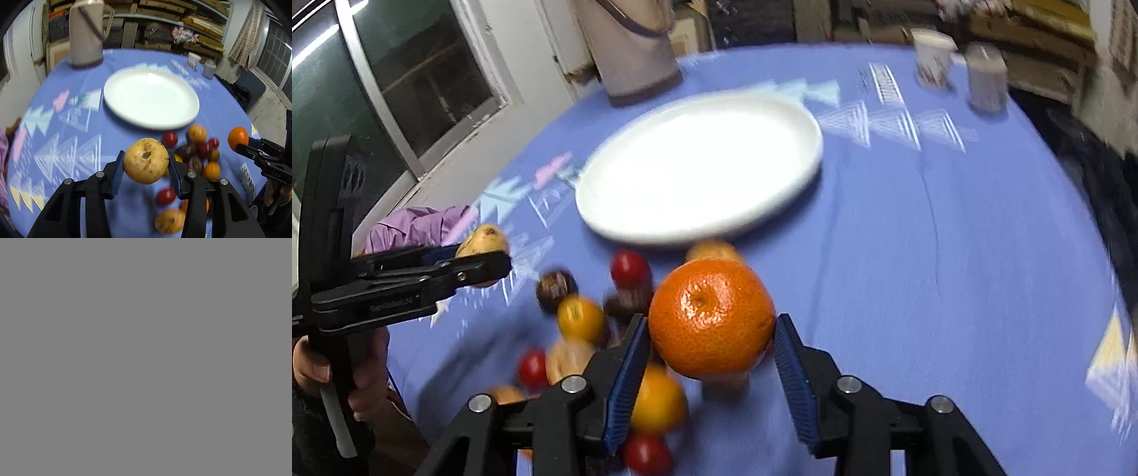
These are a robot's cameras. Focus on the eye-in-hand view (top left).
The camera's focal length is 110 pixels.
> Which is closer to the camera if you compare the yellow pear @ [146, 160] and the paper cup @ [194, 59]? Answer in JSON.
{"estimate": "yellow pear"}
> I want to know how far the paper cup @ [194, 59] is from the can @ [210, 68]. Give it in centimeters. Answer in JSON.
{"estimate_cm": 9.6}
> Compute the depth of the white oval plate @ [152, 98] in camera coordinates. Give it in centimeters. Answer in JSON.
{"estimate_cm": 30.1}
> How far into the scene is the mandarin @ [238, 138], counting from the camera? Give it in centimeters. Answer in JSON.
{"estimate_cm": 14.3}
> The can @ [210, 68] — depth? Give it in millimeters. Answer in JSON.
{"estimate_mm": 462}
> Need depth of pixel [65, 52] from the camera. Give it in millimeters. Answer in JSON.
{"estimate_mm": 873}
